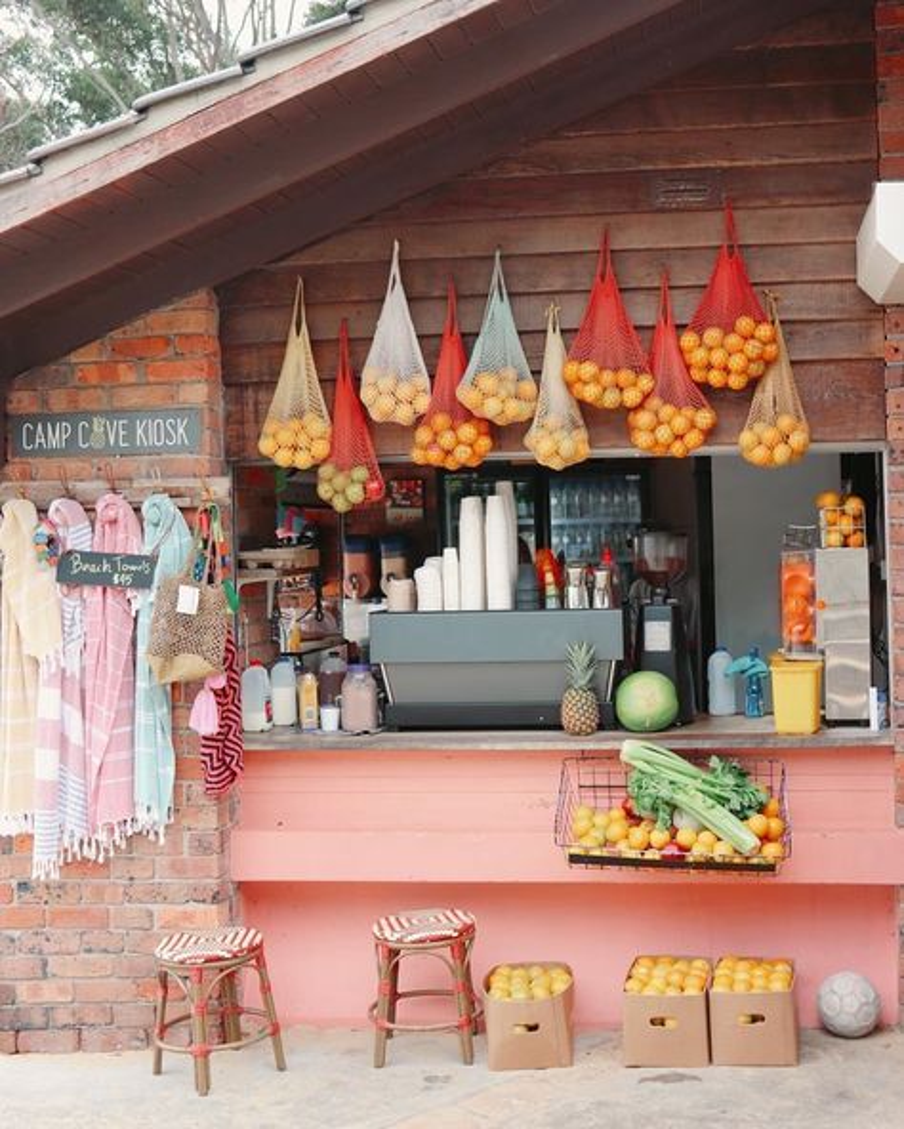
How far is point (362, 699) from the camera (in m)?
5.891
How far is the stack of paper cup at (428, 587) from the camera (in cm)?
596.1
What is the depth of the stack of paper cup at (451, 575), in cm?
595.3
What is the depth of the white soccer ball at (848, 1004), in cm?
542.2
